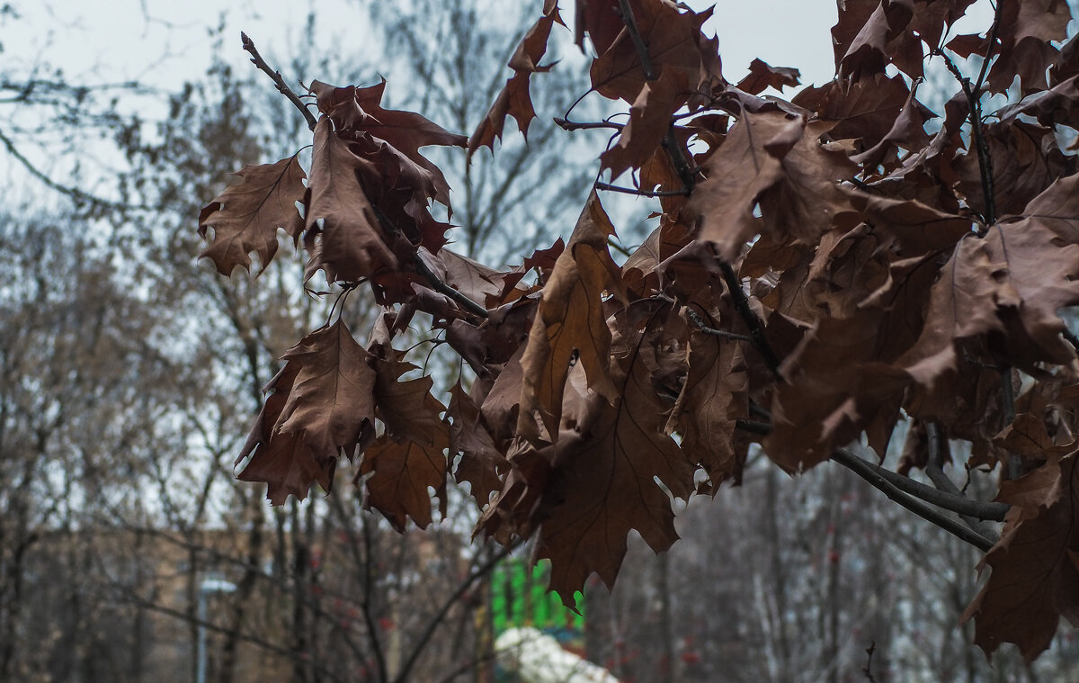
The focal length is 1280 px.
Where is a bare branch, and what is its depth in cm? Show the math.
Pixel: (910, 500)
Edges: (832, 453), (987, 548)
Apparent size = √((987 - 832)² + (548 - 453)²) = 182 px
Real size ≈ 12.2 cm
Depth = focal length · real size / apparent size = 1280 · 12.2 / 182 = 85.8 cm
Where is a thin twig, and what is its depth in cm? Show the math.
Pixel: (903, 481)
Edges: (737, 420), (1003, 520)
Apparent size = √((1003 - 737)² + (520 - 420)²) = 284 px
Real size ≈ 18.6 cm
Depth = focal length · real size / apparent size = 1280 · 18.6 / 284 = 83.8 cm
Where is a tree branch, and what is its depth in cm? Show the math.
Pixel: (910, 493)
Edges: (739, 419), (994, 541)
Apparent size = √((994 - 739)² + (541 - 419)²) = 283 px
Real size ≈ 18.8 cm
Depth = focal length · real size / apparent size = 1280 · 18.8 / 283 = 85.0 cm
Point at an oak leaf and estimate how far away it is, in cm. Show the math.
Pixel: (597, 479)
Edges: (549, 585), (648, 351)
Apparent size = √((648 - 549)² + (585 - 351)²) = 254 px
Real size ≈ 14.3 cm
Depth = focal length · real size / apparent size = 1280 · 14.3 / 254 = 72.1 cm
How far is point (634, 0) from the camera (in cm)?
73.5
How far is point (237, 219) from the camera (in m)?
0.814
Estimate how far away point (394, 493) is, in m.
0.894
